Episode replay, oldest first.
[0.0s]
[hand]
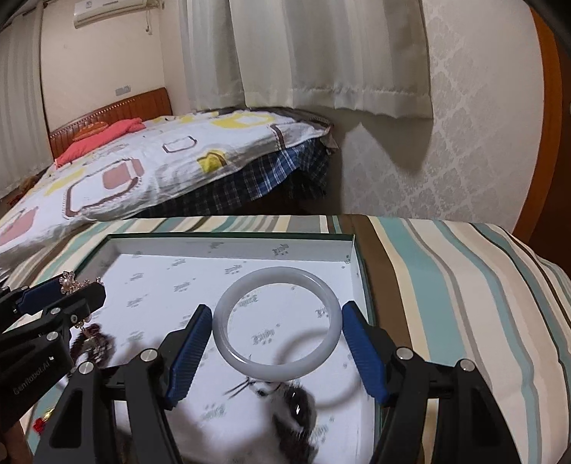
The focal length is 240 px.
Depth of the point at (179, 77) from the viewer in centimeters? Estimated at 170.0cm.
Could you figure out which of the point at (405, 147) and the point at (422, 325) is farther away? The point at (405, 147) is further.
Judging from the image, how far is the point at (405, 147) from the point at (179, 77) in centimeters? That's roughly 209.9cm.
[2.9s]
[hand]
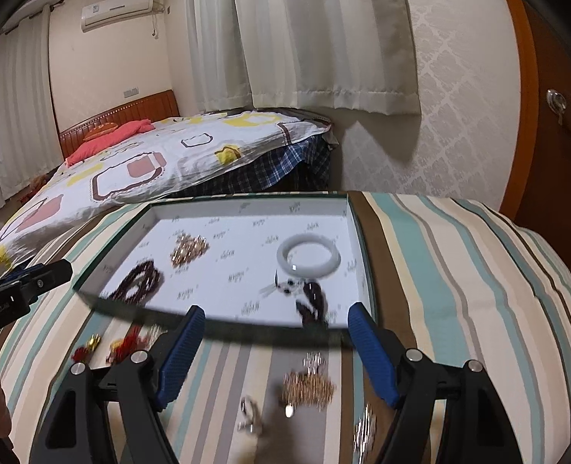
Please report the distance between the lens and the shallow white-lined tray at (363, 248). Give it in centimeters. Approximately 22.6cm.
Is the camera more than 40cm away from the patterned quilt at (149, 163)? yes
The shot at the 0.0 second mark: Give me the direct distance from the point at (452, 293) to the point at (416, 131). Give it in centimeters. That's roughly 57.6cm.
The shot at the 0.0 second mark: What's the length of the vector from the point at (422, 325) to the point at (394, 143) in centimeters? 65.1cm
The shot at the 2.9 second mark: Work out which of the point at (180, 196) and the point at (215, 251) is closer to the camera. The point at (215, 251) is closer.
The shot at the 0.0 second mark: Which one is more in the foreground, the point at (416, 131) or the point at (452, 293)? The point at (452, 293) is closest.
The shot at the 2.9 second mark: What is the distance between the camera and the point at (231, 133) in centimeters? It's roughly 80.1cm from the lens.
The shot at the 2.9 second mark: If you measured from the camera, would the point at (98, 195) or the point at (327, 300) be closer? Going with the point at (327, 300).
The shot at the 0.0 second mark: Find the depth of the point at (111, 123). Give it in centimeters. The camera is 170.3cm from the point at (111, 123).
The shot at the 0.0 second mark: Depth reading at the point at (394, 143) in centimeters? Its depth is about 65.7cm.
